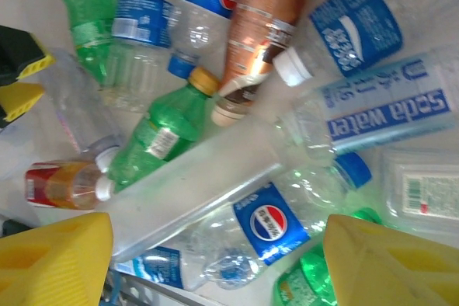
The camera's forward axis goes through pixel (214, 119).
**Question:** Using camera axes x right, y down, z forward, what displacement in centimeters would take the gripper's fingertips to the green bottle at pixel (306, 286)?
**Answer:** [7.1, 9.7, 14.3]

